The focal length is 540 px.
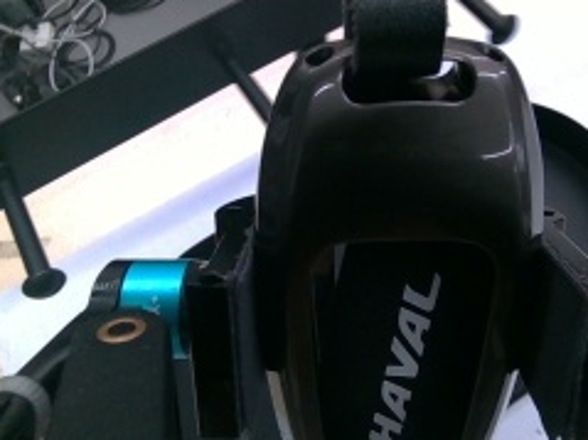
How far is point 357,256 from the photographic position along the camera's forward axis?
0.256 feet

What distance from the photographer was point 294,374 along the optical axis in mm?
84

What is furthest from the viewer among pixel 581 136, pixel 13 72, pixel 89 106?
pixel 13 72

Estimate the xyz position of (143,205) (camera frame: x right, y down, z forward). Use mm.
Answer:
(-97, -10, 358)

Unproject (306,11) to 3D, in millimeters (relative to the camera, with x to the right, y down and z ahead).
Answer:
(4, -60, 151)

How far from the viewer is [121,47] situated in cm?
128.0

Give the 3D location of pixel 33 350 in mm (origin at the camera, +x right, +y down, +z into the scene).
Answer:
(-152, 76, 324)

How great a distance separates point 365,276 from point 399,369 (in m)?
0.016

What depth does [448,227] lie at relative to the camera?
73mm

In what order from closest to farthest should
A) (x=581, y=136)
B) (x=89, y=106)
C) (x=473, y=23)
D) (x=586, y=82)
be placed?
(x=89, y=106)
(x=581, y=136)
(x=586, y=82)
(x=473, y=23)

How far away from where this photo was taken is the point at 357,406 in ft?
0.275

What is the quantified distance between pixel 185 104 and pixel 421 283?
10.2 centimetres

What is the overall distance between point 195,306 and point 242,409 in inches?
0.72

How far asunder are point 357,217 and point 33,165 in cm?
10.7

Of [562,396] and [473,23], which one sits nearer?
[562,396]

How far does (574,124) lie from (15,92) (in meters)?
1.229

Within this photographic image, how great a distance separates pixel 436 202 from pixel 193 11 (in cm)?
135.8

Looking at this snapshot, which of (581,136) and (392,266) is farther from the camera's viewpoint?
(581,136)

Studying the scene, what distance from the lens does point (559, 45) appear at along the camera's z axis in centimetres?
35.3

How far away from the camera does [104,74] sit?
13.8 centimetres

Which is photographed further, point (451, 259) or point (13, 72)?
point (13, 72)

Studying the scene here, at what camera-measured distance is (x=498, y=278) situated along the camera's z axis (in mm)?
76

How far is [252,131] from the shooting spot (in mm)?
368
